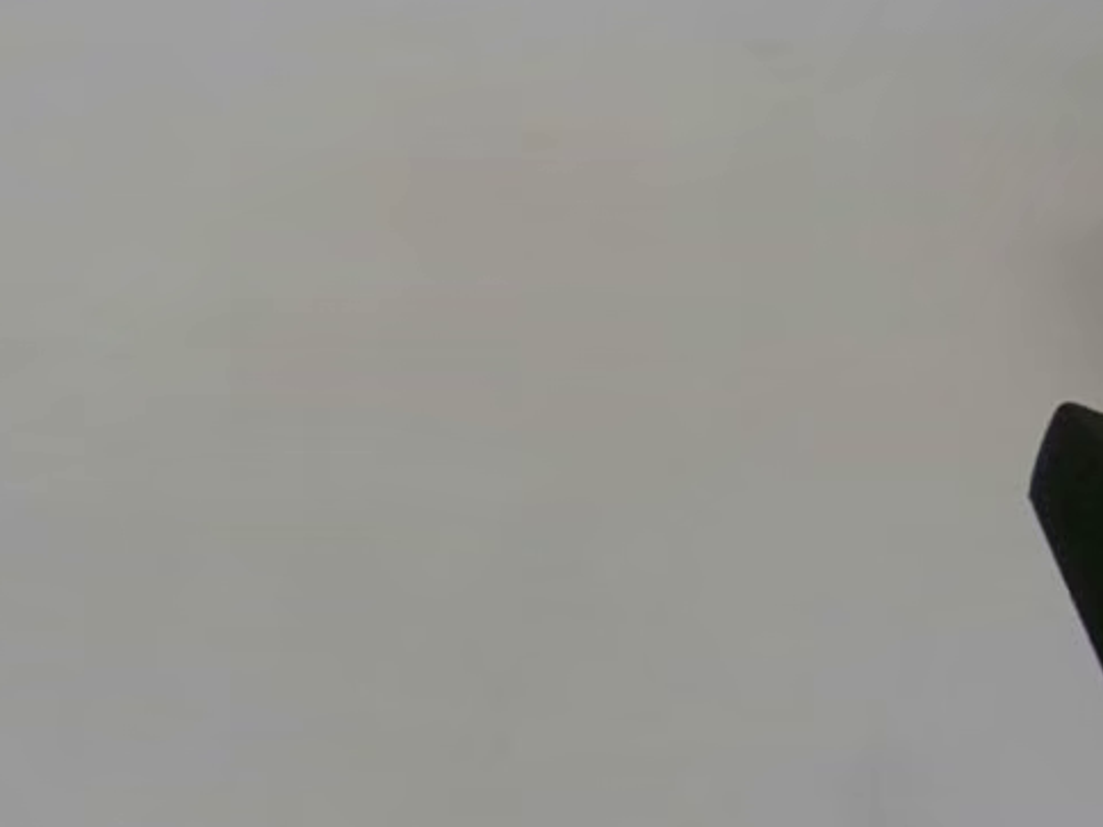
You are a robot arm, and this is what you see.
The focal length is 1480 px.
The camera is 27 cm above the table.
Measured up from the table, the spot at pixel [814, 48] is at 0 cm.
